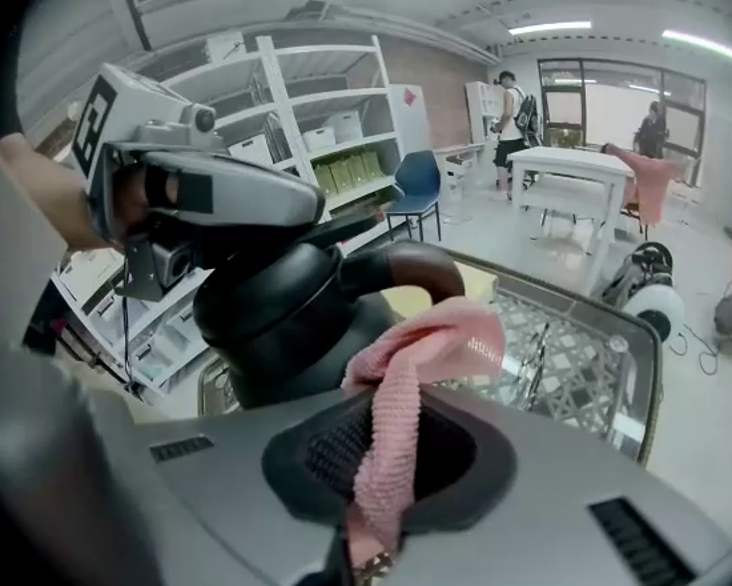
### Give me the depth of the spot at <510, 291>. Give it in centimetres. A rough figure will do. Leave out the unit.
30

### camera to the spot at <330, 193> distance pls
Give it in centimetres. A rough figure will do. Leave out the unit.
181

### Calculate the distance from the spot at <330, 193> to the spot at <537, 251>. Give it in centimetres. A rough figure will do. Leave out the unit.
192

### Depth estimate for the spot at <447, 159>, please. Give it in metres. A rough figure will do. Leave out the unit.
2.17

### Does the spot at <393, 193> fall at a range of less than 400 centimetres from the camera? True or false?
True

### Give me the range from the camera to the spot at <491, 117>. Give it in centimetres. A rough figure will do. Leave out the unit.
254

